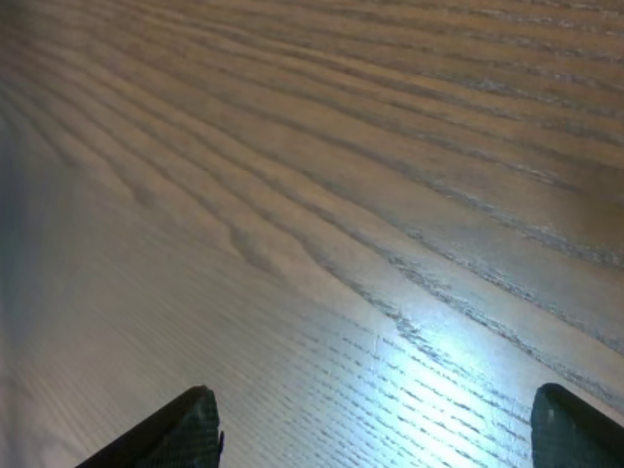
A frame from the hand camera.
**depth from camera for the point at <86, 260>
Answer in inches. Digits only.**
12.4

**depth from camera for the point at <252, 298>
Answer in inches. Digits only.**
8.6

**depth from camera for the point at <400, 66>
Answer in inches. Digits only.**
6.4

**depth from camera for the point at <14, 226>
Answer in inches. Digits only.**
15.0

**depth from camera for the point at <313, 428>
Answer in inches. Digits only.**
7.8

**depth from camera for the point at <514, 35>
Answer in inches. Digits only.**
5.4

